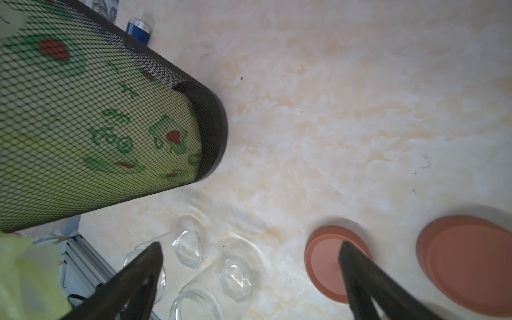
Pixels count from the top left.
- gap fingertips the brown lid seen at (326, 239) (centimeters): 18
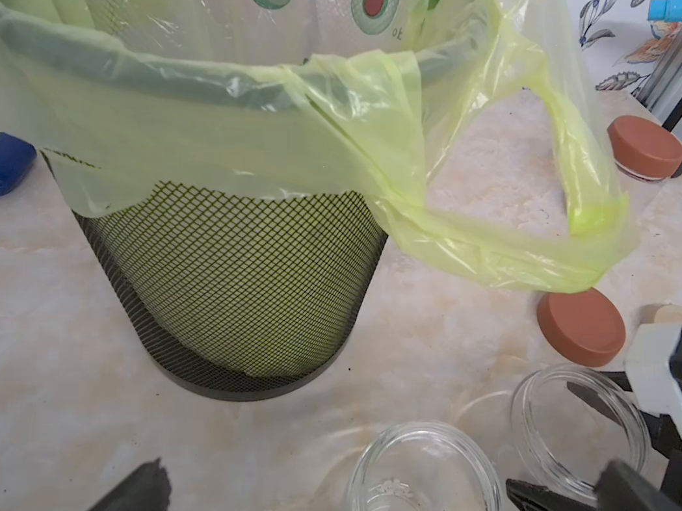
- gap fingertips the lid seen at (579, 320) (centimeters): 38
